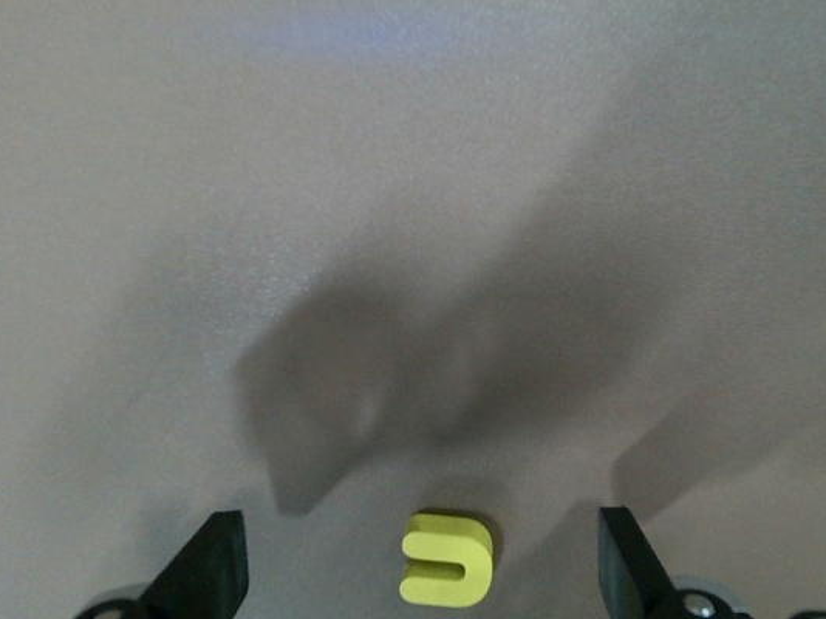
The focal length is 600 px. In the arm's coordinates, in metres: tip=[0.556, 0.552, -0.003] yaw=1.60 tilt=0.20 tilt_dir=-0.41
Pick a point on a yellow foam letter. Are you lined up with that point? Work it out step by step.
Yellow foam letter: pixel (447, 560)
Going straight down, the gripper lands at: (423, 517)
Offset right in the picture ~ 0.008 m
Offset up in the picture ~ -0.005 m
Picture right, in the arm's axes = (cos(yaw), sin(yaw)) = (cos(1.60), sin(1.60)) = (-0.029, 1.000)
Picture up, in the arm's axes = (-sin(yaw), cos(yaw)) = (-1.000, -0.029)
Move = offset right * picture right + offset up * picture up = 0.008 * (-0.029, 1.000) + (-0.005) * (-1.000, -0.029) = (0.005, 0.008) m
Target = tip + move = (0.556, 0.552) + (0.005, 0.008) = (0.561, 0.560) m
Distance to move = sqrt(0.005**2 + 0.008**2) = 0.009 m
Lined up (within 0.02 m)? 0.009 < 0.02, so yes
